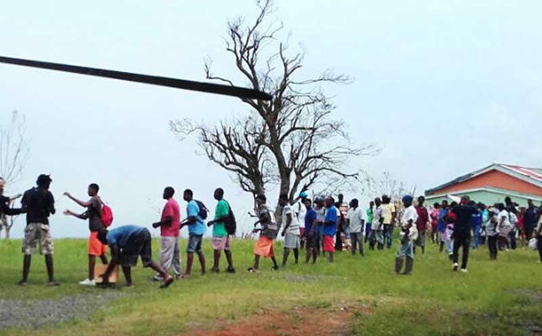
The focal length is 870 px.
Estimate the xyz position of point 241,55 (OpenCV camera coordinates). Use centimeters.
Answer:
(-128, -483, 3732)

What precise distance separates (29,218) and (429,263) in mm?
10879

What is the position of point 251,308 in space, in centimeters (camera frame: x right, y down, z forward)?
(-24, 176, 1083)

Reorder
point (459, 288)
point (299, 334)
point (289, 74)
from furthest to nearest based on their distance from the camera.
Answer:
point (289, 74)
point (459, 288)
point (299, 334)

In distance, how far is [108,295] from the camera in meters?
12.5

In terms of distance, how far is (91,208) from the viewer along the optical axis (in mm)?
13938

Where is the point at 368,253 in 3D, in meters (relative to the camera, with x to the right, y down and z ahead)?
(2.66, 2.35, 23.99)

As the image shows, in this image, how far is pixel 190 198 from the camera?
52.1 feet

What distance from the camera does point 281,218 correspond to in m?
19.9

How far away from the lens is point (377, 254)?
23722mm

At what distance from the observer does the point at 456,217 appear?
61.1ft

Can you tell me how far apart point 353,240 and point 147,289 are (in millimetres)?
10823

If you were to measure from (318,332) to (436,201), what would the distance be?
3576cm

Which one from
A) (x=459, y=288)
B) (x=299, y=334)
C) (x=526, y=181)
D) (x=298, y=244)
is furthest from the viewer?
(x=526, y=181)

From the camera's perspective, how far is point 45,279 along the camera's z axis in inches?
572

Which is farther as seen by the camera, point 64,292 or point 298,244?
point 298,244

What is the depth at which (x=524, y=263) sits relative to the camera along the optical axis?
73.0 ft

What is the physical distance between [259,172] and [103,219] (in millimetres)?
24158

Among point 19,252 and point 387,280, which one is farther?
point 19,252

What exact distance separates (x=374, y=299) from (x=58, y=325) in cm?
516

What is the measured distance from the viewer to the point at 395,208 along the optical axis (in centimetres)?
2805

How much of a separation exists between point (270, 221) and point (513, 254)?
38.9 ft

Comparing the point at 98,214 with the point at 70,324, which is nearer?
the point at 70,324
